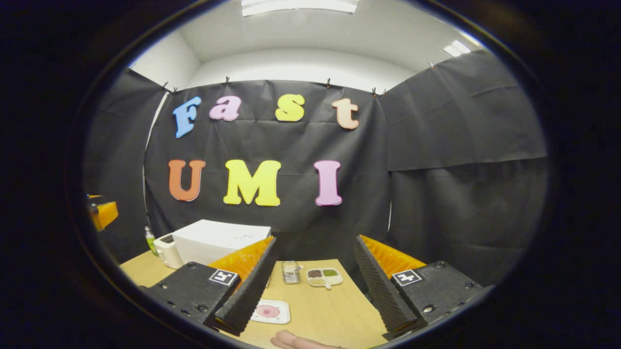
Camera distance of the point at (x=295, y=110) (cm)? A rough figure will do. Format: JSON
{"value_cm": 96}
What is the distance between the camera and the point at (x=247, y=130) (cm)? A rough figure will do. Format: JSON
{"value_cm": 90}
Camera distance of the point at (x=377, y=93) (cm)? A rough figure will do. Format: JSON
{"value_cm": 108}
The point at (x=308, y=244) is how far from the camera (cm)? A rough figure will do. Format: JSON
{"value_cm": 90}
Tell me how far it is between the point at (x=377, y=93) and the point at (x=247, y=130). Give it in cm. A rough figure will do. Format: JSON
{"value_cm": 110}
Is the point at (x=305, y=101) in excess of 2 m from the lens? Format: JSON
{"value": false}
